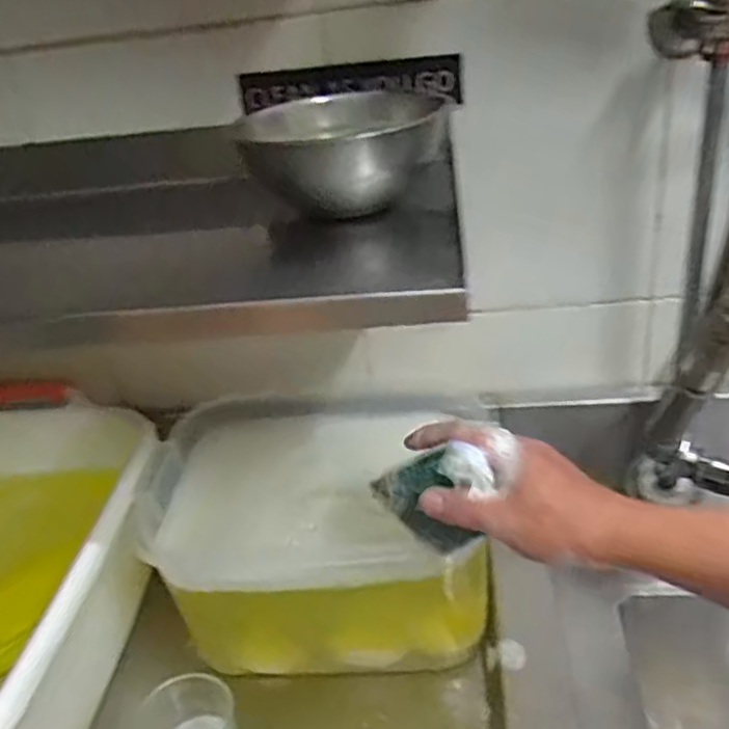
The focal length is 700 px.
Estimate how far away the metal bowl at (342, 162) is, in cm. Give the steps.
Endpoints: (236, 145), (449, 118)
Real size ~ 17.3 cm
Size in the image = sqrt((449 - 236)**2 + (145 - 118)**2) = 215 px
Distance from the camera = focal length * real size / size in the image = 700 * 17.3 / 215 = 56.3 cm
